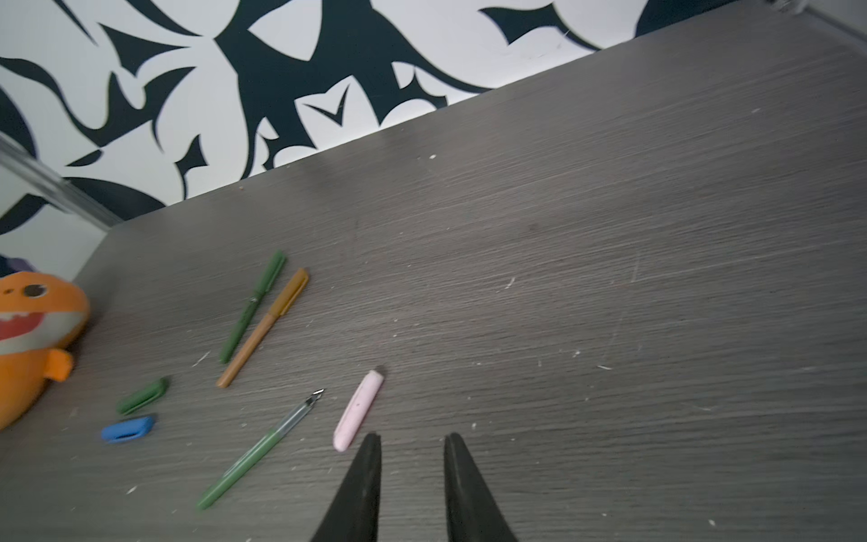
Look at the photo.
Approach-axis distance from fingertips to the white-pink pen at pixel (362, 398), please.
113 millimeters
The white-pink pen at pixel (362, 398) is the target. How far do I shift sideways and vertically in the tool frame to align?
left 39 millimeters, down 104 millimeters
